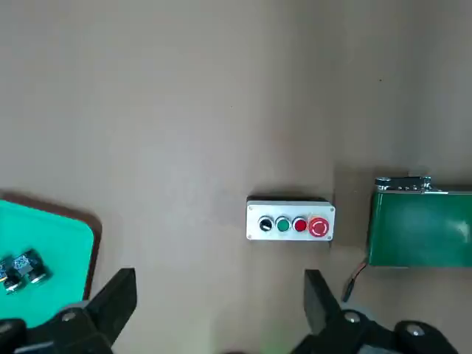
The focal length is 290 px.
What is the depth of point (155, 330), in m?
0.686
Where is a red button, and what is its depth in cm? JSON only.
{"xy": [318, 226], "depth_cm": 54.0}
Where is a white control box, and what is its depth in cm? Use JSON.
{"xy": [276, 220], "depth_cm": 55.1}
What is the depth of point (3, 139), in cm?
59.6
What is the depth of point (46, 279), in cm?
65.1
